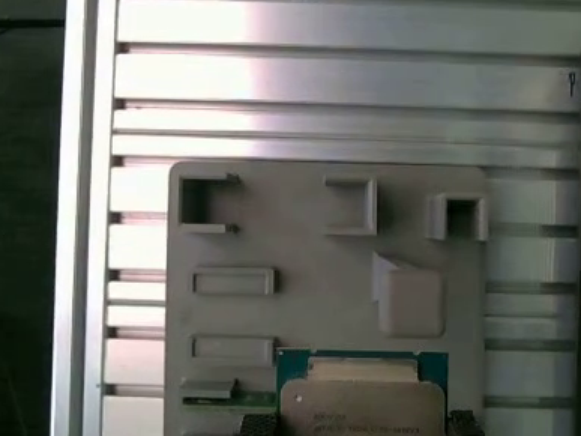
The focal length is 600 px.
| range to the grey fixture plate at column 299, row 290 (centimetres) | 41 |
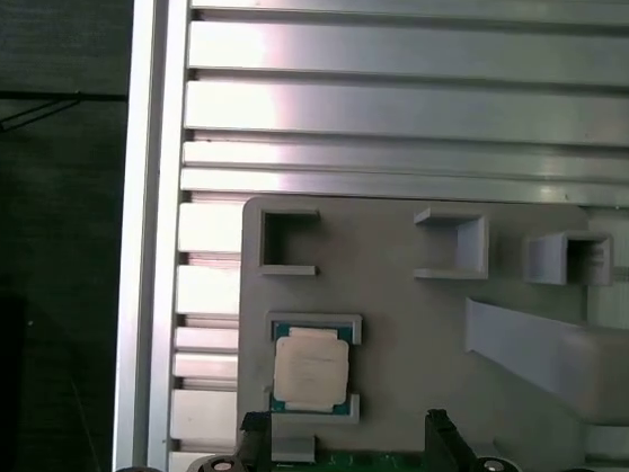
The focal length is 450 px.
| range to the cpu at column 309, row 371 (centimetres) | 26 |
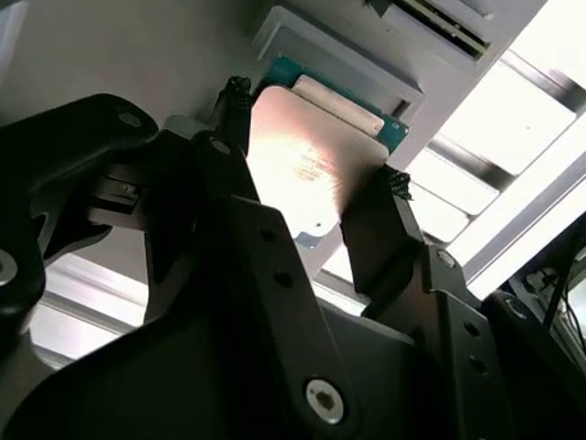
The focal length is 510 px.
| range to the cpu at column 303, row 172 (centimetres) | 15 |
